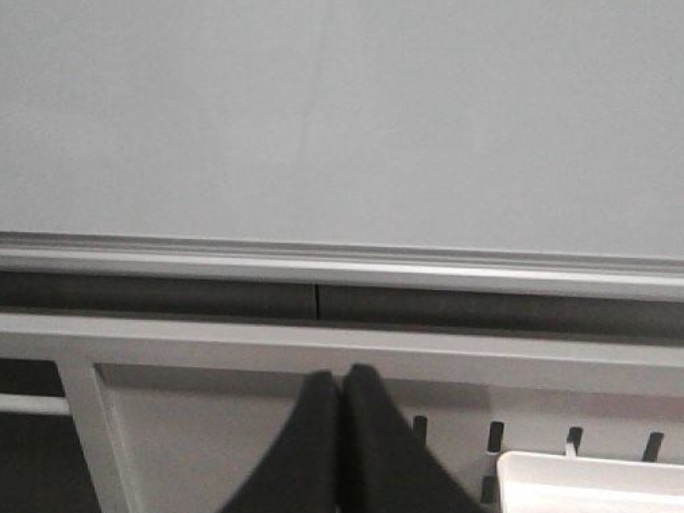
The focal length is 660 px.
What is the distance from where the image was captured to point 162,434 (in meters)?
0.388

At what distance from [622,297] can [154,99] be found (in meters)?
0.229

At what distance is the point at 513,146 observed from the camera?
0.273 meters

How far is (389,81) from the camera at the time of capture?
0.263m

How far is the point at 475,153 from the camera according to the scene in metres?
0.276

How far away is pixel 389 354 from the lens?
0.331 m

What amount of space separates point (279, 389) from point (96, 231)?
0.128 meters

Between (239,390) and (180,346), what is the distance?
0.160ft

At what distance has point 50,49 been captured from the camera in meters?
0.268

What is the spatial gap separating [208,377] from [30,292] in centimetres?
10.0

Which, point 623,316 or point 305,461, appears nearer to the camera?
point 305,461

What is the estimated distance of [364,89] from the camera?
266 millimetres

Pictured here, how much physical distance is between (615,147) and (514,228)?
53 millimetres

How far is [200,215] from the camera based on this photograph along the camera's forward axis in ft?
0.989

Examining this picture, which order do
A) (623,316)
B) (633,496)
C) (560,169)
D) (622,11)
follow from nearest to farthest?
(622,11), (560,169), (623,316), (633,496)

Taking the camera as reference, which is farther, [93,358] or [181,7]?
[93,358]

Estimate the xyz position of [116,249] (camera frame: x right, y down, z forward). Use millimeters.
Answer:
(-106, -4, 312)

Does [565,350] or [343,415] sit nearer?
[343,415]

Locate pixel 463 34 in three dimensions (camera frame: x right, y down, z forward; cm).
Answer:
(4.7, -8.5, 25.2)

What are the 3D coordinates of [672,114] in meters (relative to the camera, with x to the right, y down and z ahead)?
(0.130, -0.056, 0.260)

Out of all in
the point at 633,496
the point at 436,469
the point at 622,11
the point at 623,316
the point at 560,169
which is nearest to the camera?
the point at 436,469

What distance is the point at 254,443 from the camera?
39.1 centimetres
